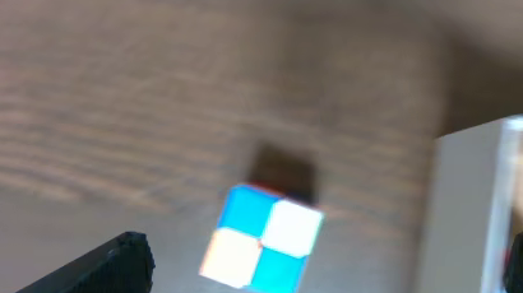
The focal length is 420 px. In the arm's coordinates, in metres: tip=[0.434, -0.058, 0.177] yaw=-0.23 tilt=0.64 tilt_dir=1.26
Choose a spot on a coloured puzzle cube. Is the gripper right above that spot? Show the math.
Coloured puzzle cube: at (260, 247)
Where the gripper would land: (303, 216)
Error right in the image ≈ -0.023 m
Error up in the image ≈ -0.017 m
Image right, in the arm's axes = (cos(yaw), sin(yaw)) = (cos(-0.23), sin(-0.23)) = (0.974, -0.228)
Image up, in the arm's axes = (-sin(yaw), cos(yaw)) = (0.228, 0.974)
Move = error right × image right + error up × image up = -0.023 × (0.974, -0.228) + (-0.017) × (0.228, 0.974) = (-0.026, -0.011) m
New position = tip + move = (0.434, -0.058) + (-0.026, -0.011) = (0.408, -0.069) m
Distance to move = √((-0.026)² + (-0.011)²) = 0.028 m
Lined up (within 0.02 m)? 0.028 ≥ 0.02, so no
